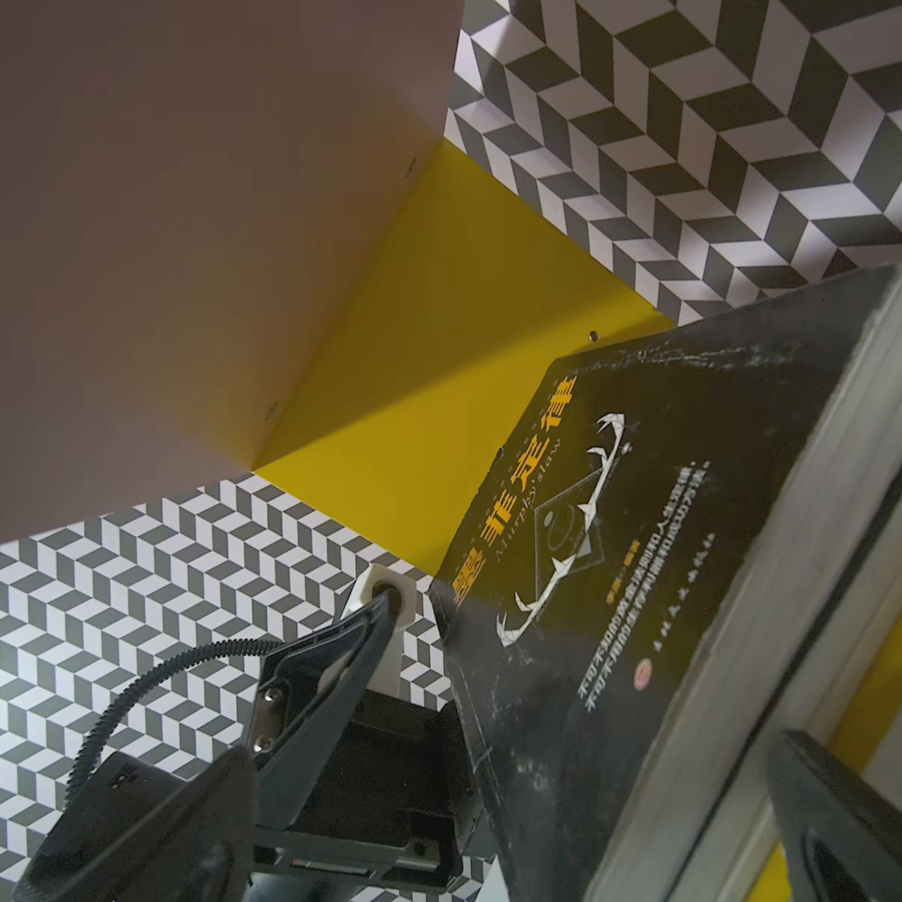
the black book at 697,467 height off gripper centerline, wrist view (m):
up by 0.04
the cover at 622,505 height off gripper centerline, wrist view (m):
up by 0.02
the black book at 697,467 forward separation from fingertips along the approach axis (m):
0.03
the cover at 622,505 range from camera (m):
0.13
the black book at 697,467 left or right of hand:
right
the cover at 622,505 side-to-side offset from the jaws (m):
right by 0.04
